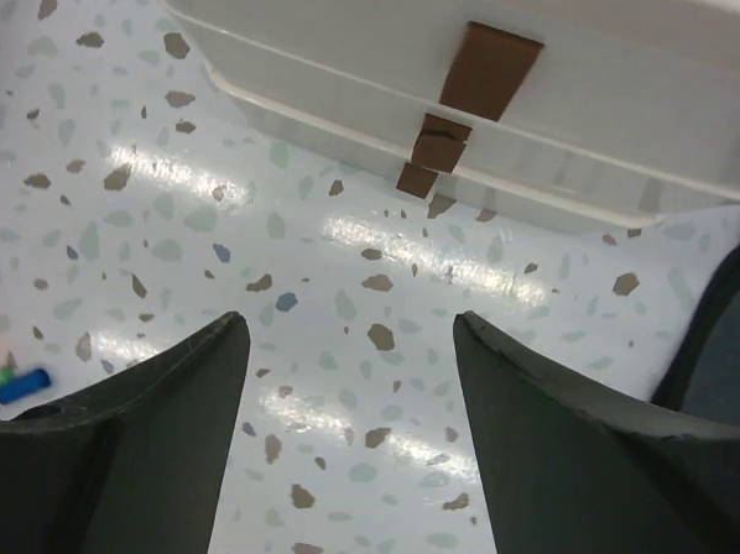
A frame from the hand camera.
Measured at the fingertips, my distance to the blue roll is 30.0 centimetres.
